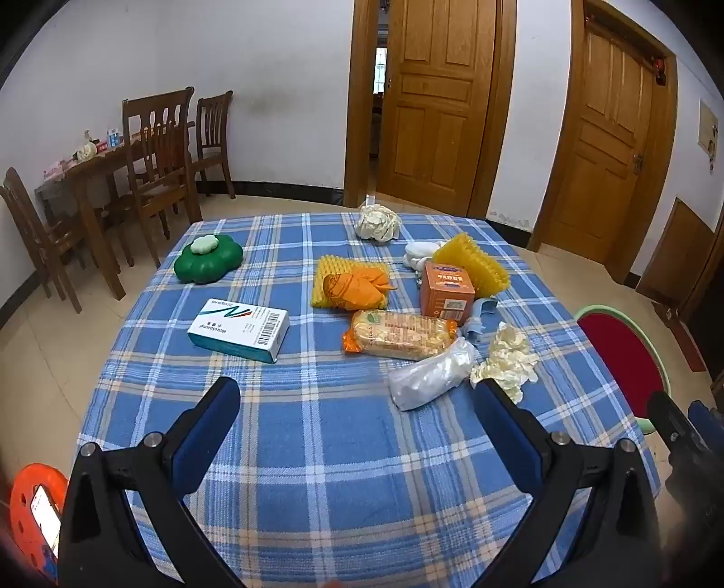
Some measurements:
[INFO] the spot at pixel column 416, row 94 rearward offset from the spot at pixel column 423, row 298: 127.9 centimetres
[INFO] camera-to-spot at pixel column 448, row 408 distance: 20.3 centimetres
[INFO] the spot at pixel column 218, row 305 camera distance: 25.3 centimetres
[INFO] the spot at pixel column 206, row 386 camera depth: 20.6 centimetres
[INFO] more remote of the spot at pixel column 435, row 329 and the spot at pixel column 354, row 507: the spot at pixel column 435, row 329
[INFO] the spot at pixel column 448, row 408 distance from the spot at pixel column 218, row 305: 23.3 centimetres
[INFO] the spot at pixel column 435, row 329–the spot at pixel column 416, row 94 distance: 201.1 centimetres
